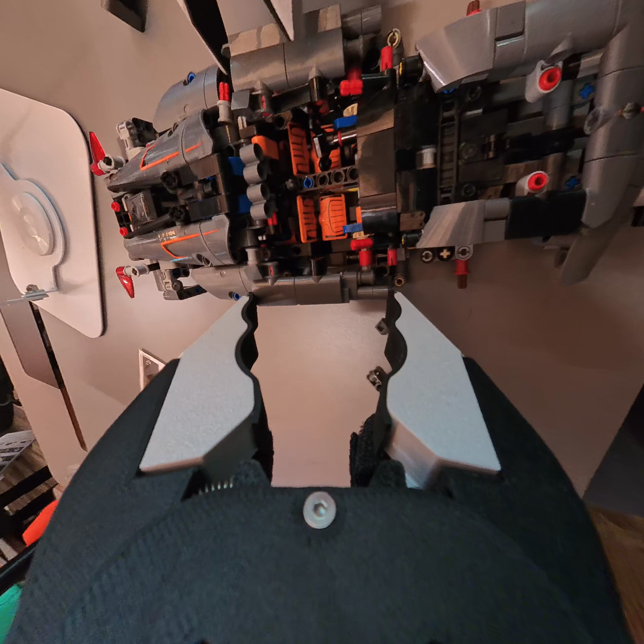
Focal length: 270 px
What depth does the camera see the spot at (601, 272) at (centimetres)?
13.1 cm or so.
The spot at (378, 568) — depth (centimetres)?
I'd estimate 4.3 cm.
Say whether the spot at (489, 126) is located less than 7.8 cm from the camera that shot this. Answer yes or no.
no
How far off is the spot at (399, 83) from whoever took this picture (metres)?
It's roughly 0.110 m from the lens.
